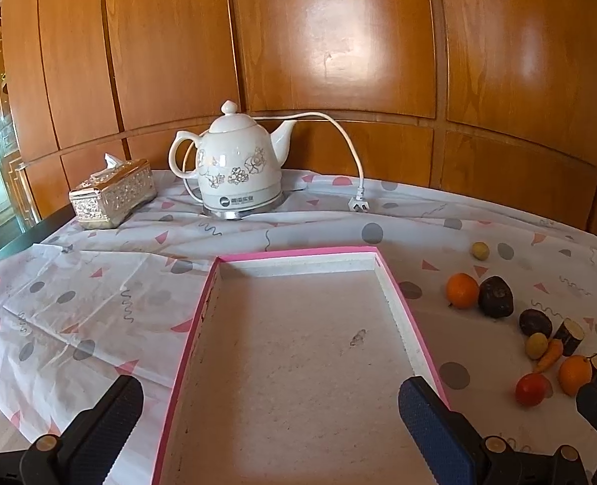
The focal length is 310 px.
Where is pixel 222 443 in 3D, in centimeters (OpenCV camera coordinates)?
(-5.2, 13.9, 17.6)

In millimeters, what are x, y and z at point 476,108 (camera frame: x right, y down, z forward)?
(324, -254, 453)

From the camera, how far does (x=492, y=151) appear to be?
18.89 inches

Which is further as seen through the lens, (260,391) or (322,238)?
(322,238)

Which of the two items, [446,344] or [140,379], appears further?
[446,344]

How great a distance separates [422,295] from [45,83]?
48.49 inches

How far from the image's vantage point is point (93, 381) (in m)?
0.218

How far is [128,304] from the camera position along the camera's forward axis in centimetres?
32.4

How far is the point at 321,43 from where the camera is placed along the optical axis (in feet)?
1.603

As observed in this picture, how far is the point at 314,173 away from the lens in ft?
1.977

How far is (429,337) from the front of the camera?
26.4cm

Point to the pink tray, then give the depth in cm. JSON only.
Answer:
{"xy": [408, 319], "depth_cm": 24.7}

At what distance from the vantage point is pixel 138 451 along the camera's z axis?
166 millimetres

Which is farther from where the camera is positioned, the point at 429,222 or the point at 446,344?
the point at 429,222

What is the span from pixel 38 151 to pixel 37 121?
0.134m

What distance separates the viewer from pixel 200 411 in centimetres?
19.8

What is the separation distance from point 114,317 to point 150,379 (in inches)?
4.69

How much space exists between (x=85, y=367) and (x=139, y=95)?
0.676m
